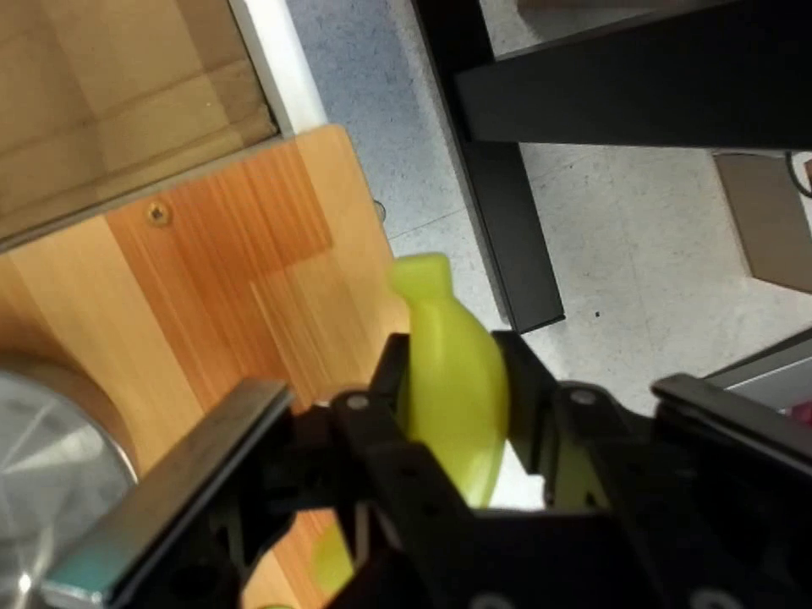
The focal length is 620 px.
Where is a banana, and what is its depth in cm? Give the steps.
Location: (458, 380)
Edge pixels: (403, 382), (508, 378)
Span in the image = sqrt((508 - 403)^2 + (382 - 378)^2) = 105 px
True span: about 2.5 cm
Depth = focal length * true span / span in the image = 620 * 2.5 / 105 = 14.8 cm
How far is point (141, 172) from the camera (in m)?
0.260
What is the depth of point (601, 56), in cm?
43.8
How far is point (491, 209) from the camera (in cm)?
78.4
